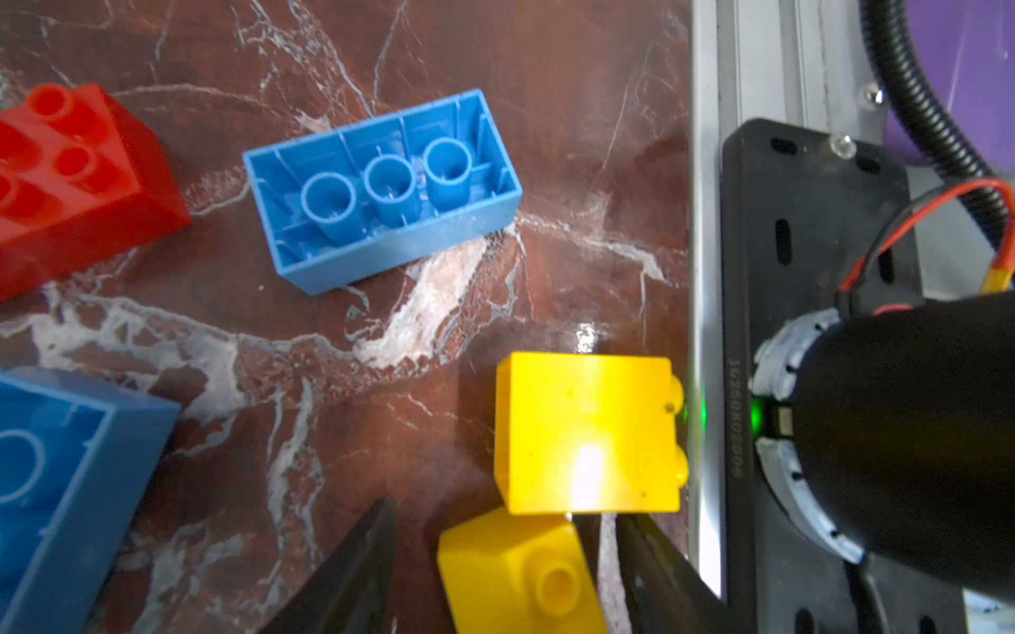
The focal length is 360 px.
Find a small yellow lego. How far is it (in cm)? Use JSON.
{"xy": [516, 571], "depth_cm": 7.9}
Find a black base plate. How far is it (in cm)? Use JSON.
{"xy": [813, 247], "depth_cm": 12.1}
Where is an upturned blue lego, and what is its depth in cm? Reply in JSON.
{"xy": [385, 192], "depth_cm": 10.1}
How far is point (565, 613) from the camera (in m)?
0.078
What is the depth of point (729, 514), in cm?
10.8
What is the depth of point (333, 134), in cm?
9.2
